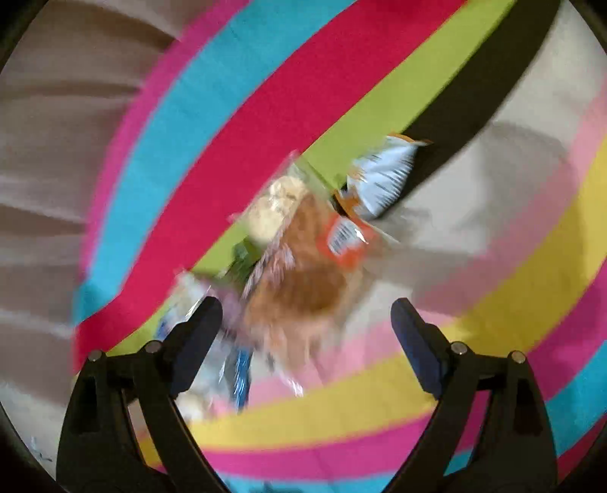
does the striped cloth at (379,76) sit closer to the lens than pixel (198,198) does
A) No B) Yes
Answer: B) Yes
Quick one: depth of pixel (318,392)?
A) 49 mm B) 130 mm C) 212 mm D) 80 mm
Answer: B) 130 mm
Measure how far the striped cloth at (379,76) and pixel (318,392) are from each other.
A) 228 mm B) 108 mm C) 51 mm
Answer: A) 228 mm
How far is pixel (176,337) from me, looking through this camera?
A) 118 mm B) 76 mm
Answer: B) 76 mm
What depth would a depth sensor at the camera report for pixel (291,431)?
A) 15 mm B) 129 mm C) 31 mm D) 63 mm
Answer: B) 129 mm
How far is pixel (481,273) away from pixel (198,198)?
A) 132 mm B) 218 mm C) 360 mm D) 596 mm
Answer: B) 218 mm
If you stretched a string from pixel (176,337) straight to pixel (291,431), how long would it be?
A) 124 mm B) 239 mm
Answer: A) 124 mm
